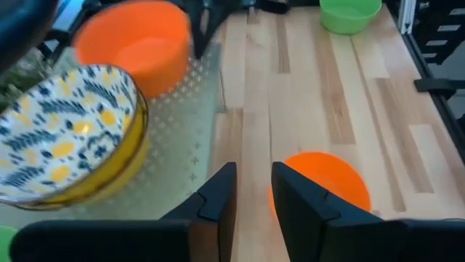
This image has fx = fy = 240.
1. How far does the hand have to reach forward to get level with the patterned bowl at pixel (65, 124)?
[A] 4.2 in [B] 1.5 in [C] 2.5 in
A
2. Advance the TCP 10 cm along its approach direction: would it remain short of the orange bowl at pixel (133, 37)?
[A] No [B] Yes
B
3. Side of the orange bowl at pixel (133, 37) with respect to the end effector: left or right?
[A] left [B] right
A
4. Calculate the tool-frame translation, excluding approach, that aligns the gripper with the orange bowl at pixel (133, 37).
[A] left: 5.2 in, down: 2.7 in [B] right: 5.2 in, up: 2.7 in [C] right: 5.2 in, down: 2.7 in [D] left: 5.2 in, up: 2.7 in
D
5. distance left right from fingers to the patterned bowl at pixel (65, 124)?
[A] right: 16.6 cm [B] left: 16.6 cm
B
